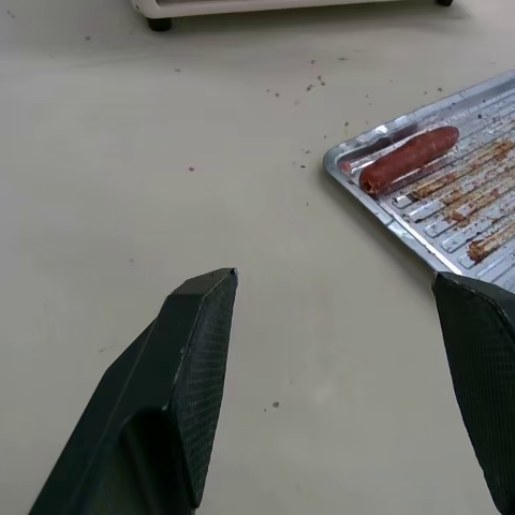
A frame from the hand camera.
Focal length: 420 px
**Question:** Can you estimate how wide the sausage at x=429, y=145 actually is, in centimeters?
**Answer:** Somewhere near 1.7 centimeters.

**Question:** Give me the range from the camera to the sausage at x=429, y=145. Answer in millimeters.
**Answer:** I'd say 269 millimeters.

